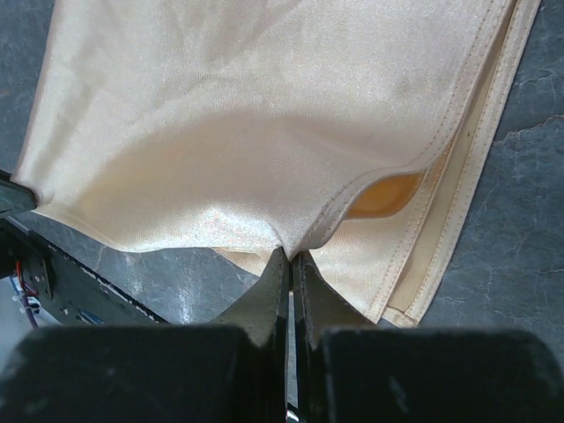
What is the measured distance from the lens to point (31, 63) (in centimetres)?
36.1

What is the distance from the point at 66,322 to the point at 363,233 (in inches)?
17.34

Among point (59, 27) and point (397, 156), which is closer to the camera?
point (397, 156)

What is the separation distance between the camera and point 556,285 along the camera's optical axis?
15.2cm

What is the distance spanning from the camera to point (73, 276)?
0.44 m

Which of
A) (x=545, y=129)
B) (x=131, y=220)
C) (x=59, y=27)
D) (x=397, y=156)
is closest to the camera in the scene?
(x=545, y=129)

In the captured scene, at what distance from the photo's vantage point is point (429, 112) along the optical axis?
0.16 metres

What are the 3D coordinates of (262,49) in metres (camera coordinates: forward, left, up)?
(0.203, 0.010, 0.086)

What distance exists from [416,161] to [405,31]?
5.5 cm

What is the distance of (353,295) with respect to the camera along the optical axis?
212mm

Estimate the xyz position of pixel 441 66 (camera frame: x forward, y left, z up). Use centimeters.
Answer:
(15.5, -6.6, 6.0)

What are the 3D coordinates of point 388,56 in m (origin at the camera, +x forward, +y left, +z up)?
(0.166, -0.047, 0.068)

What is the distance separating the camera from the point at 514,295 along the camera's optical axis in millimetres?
164

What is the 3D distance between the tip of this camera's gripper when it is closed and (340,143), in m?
0.07

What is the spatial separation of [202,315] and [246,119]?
17.3 cm

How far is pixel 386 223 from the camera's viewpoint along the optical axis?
0.19m

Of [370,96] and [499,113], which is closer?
[499,113]

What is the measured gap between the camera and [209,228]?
20.1 cm

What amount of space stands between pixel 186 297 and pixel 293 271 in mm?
224

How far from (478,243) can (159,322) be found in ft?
0.95

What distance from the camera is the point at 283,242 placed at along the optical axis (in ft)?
0.47

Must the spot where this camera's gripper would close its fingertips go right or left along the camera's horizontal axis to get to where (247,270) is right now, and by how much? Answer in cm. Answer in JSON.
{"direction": "left", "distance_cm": 2.8}

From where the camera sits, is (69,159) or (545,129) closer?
(545,129)

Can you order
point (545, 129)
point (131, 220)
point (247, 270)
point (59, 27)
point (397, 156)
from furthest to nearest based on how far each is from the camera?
point (59, 27) → point (247, 270) → point (131, 220) → point (397, 156) → point (545, 129)

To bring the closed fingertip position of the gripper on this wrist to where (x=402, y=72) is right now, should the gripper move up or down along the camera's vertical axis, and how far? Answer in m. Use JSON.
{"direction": "up", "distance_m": 0.078}

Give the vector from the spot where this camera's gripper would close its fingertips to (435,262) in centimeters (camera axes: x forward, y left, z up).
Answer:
(3.1, -7.0, -0.7)

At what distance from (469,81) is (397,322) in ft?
0.41
